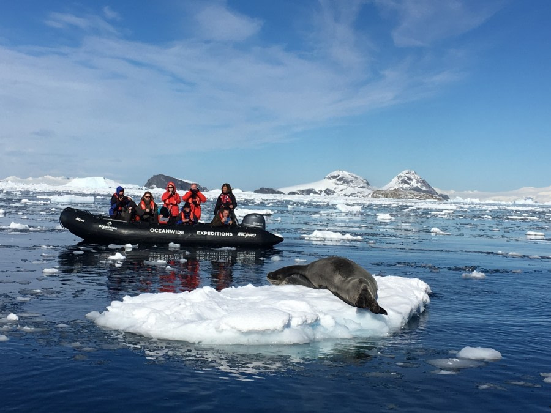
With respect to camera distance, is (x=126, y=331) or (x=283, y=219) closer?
(x=126, y=331)

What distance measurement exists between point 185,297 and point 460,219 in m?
36.3

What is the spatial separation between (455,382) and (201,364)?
2.58 m

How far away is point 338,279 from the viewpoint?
26.1 feet

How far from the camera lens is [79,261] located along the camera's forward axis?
1249 centimetres

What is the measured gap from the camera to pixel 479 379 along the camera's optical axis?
5496mm

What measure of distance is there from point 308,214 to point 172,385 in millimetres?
34172

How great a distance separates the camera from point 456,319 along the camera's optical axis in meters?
7.96

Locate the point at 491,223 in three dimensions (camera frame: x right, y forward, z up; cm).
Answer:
(1472, 3659, -112)

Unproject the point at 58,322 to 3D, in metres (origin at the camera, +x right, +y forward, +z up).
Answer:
(-2.79, 6.91, -1.49)

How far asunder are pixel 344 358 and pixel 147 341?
2.27 metres

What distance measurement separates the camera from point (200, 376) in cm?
520

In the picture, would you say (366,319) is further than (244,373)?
Yes

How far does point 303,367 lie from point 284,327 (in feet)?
2.62

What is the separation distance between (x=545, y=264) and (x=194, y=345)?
1222 cm

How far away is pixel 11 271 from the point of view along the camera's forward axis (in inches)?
416

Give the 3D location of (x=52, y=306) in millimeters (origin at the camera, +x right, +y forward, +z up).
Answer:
(-3221, 7766, -1449)

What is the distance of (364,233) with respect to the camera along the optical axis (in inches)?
918

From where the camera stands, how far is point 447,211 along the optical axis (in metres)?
56.6

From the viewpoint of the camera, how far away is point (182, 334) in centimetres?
625

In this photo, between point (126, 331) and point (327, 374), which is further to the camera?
point (126, 331)

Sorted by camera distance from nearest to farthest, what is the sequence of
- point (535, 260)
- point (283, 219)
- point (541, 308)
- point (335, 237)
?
point (541, 308)
point (535, 260)
point (335, 237)
point (283, 219)

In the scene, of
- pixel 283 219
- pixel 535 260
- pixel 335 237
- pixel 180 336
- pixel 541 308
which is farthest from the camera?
pixel 283 219
